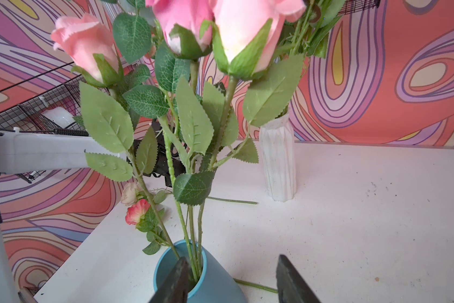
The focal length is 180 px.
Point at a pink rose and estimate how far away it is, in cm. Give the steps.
Location: (82, 36)
Edge pixels: (74, 62), (102, 24)
Size in the image = √((102 − 74)² + (62 − 24)²) = 47 px
Physical size ≈ 4.2 cm
Depth = focal length × physical size / size in the image = 180 × 4.2 / 47 = 16.1 cm
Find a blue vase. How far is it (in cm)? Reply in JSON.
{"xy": [217, 302], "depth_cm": 24.2}
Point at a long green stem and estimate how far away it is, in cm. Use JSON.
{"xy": [130, 152], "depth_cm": 20.7}
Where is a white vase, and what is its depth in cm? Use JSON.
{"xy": [276, 132], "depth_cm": 39.1}
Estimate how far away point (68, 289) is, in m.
0.488
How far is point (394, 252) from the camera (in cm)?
36.3
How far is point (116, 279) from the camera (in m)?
0.476
